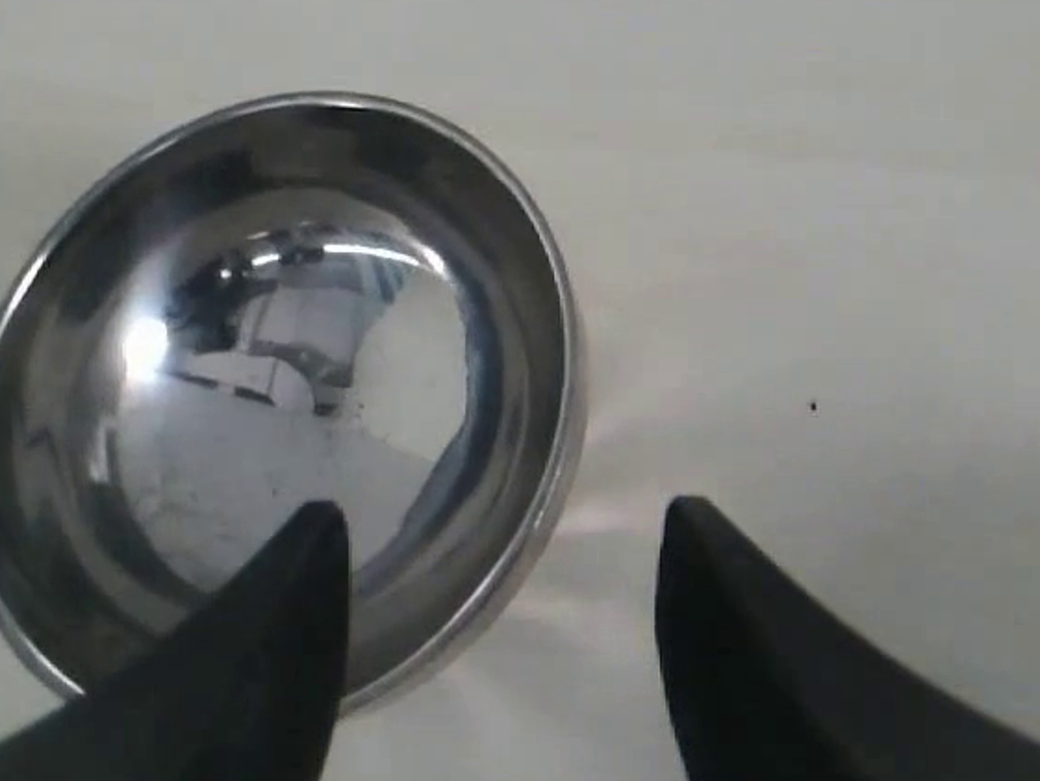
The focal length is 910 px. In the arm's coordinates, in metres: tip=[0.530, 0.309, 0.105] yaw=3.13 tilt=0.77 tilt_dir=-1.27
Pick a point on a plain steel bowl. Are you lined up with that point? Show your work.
Plain steel bowl: at (306, 301)
Going straight down, the gripper lands at: (621, 613)
Error right in the picture ~ -0.068 m
Error up in the picture ~ 0.069 m
Picture right, in the arm's axes = (cos(yaw), sin(yaw)) = (cos(3.13), sin(3.13)) = (-1.000, 0.012)
Picture up, in the arm's axes = (-sin(yaw), cos(yaw)) = (-0.012, -1.000)
Move = error right * picture right + error up * picture up = -0.068 * (-1.000, 0.012) + 0.069 * (-0.012, -1.000) = (0.067, -0.070) m
Target = tip + move = (0.530, 0.309) + (0.067, -0.070) = (0.597, 0.239) m
Distance to move = sqrt(0.067**2 + (-0.070)**2) = 0.097 m
Lined up (within 0.02 m)? 0.097 >= 0.02, so no
